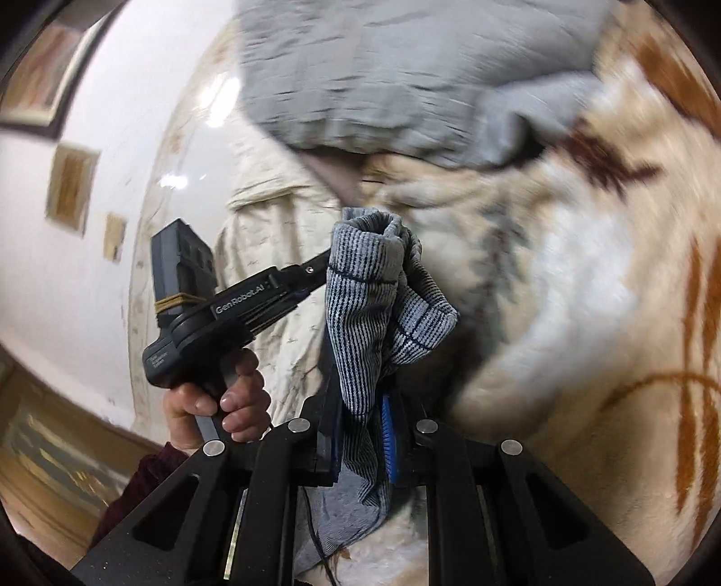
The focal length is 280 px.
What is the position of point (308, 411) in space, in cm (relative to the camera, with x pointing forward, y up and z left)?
(9.0, -3.9, 1.8)

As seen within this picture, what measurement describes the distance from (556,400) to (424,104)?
0.702ft

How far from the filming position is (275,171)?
391 millimetres

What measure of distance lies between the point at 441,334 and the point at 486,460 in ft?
0.17

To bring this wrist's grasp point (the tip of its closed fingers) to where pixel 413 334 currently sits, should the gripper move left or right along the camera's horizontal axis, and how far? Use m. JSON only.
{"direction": "right", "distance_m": 0.020}

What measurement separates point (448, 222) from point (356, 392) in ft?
0.53

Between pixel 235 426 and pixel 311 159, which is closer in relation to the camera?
pixel 235 426

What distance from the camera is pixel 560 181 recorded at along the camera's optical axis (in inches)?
4.31

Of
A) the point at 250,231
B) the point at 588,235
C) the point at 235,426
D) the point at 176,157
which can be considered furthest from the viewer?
the point at 176,157

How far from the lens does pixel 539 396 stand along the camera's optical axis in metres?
0.10

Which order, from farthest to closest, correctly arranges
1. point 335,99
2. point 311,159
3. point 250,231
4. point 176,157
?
point 176,157 → point 250,231 → point 311,159 → point 335,99

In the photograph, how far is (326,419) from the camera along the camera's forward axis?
86 millimetres

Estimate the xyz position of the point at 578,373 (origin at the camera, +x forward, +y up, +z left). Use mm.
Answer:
(87, -32, -95)

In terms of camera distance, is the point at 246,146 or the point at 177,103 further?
the point at 177,103

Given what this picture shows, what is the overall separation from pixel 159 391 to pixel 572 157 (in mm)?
1430

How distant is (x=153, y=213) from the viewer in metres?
0.65

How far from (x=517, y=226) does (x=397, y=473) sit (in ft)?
0.49

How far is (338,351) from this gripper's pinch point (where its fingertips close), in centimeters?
3.9

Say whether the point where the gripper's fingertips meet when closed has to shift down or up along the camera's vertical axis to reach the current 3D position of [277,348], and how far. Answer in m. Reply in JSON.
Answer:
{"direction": "down", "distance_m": 0.061}

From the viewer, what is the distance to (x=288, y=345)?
1.496ft

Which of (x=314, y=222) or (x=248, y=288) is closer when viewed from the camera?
(x=248, y=288)

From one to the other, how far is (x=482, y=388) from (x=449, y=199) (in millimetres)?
144

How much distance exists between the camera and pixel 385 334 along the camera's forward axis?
0.351 feet

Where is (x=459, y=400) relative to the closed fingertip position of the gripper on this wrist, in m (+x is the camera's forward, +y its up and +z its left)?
(0.008, -0.020, -0.055)

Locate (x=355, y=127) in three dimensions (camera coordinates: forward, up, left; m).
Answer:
(0.249, 0.182, 0.004)

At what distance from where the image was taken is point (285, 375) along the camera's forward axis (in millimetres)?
443

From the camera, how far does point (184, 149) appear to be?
1.943 ft
